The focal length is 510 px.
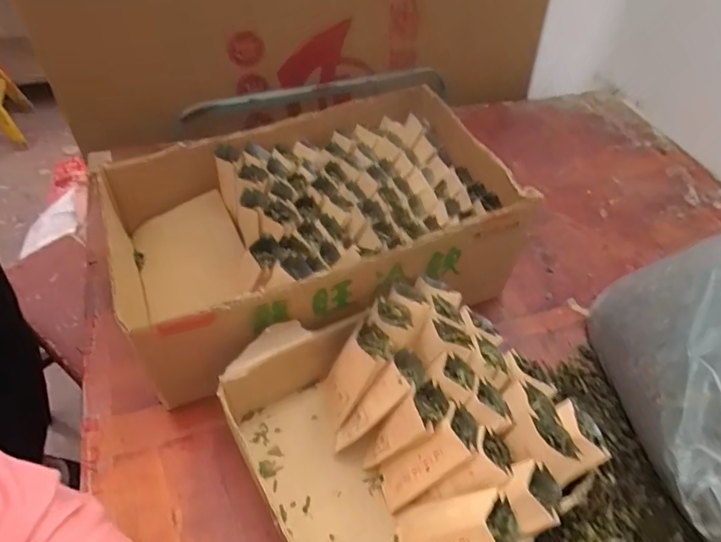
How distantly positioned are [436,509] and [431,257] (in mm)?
211

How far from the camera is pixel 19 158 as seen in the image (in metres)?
1.862

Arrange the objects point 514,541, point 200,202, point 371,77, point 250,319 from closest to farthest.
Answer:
point 514,541
point 250,319
point 200,202
point 371,77

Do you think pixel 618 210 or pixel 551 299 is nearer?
pixel 551 299

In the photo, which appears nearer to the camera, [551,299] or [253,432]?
[253,432]

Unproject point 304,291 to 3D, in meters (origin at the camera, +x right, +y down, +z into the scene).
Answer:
(-0.047, 0.017, 0.428)

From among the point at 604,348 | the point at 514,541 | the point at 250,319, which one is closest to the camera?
the point at 514,541

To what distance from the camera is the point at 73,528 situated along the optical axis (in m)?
0.289

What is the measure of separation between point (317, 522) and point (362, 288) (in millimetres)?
198

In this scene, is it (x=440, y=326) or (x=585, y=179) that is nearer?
(x=440, y=326)

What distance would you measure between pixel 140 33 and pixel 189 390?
0.638m

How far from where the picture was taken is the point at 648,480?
42.0 centimetres

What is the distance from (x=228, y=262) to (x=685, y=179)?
2.141 feet

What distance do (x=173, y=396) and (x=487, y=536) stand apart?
29.5cm

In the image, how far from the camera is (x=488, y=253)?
50.9 cm

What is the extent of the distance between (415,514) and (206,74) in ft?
3.102

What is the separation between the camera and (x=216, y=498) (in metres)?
0.426

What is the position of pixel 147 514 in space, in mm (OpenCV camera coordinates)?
(-177, 202, 422)

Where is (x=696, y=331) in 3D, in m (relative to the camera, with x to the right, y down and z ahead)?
(0.258, 0.047, 0.390)

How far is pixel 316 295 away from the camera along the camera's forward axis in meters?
0.440

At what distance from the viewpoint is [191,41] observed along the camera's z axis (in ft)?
2.988

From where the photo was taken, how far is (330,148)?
1.933ft

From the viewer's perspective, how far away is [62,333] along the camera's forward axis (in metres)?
0.884
